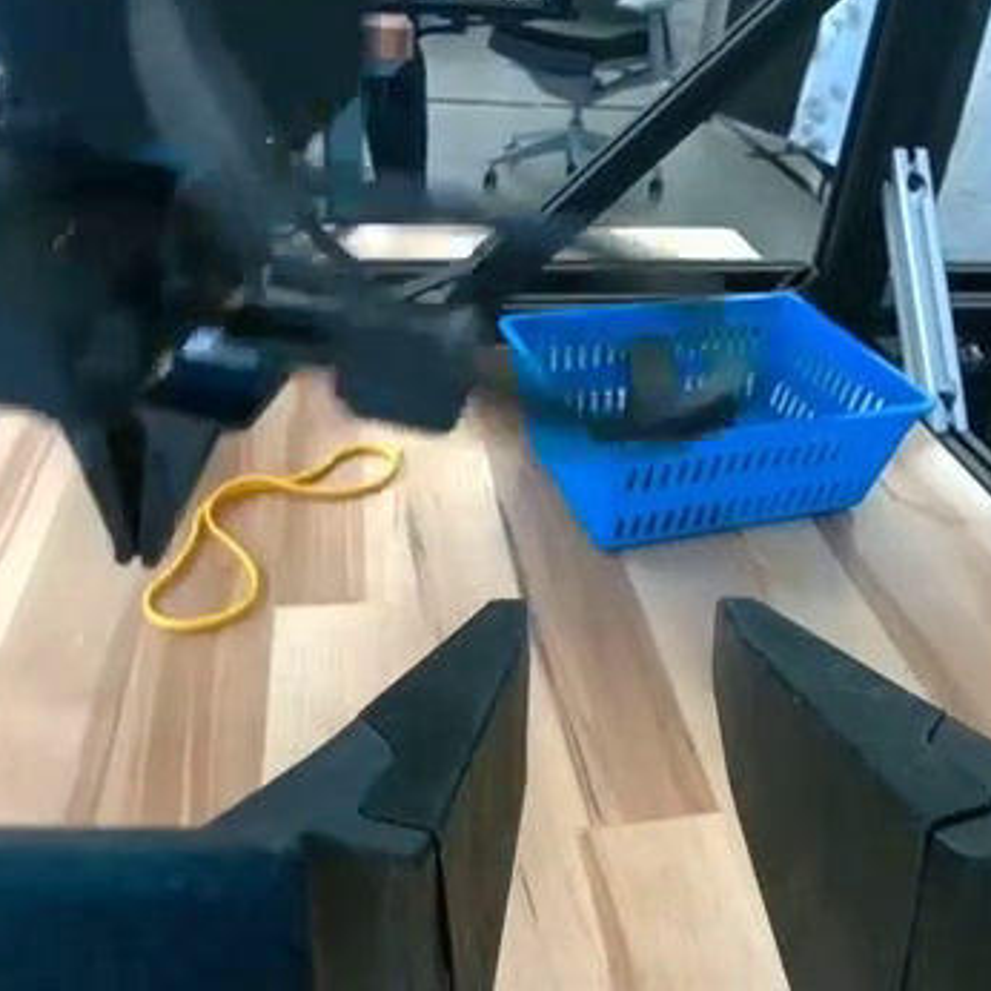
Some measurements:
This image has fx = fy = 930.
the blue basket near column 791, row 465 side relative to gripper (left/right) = right
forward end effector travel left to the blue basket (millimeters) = 252
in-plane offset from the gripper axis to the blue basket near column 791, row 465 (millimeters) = right by 86, then down by 63
